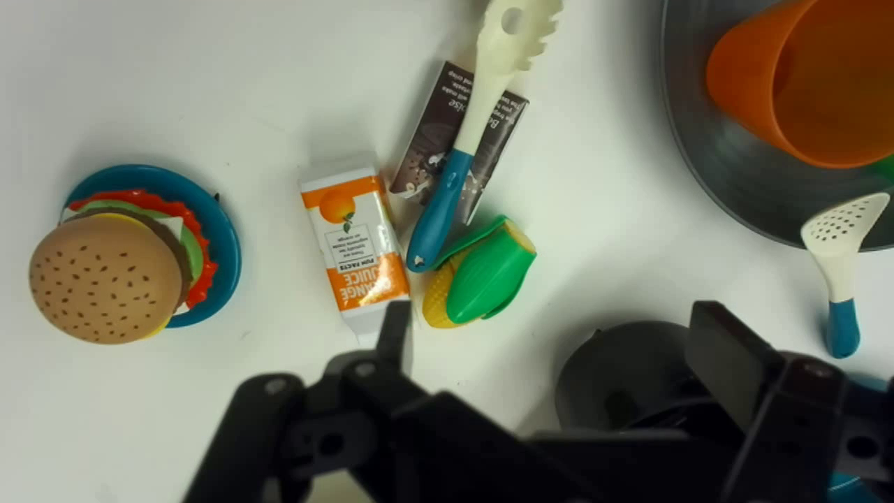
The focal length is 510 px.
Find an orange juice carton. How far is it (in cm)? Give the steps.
Location: (346, 201)
Opposite edges: (326, 267), (398, 248)
Span in pixels = √((398 - 326)² + (267 - 248)²) = 74 px
True span ≈ 3.8 cm
Distance from the camera = focal length · true span / span in pixels = 510 · 3.8 / 74 = 26.2 cm
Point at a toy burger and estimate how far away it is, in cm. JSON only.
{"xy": [135, 266], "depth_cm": 23.7}
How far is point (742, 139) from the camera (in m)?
0.295
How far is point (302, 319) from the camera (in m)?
0.321
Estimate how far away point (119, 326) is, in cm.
24.4
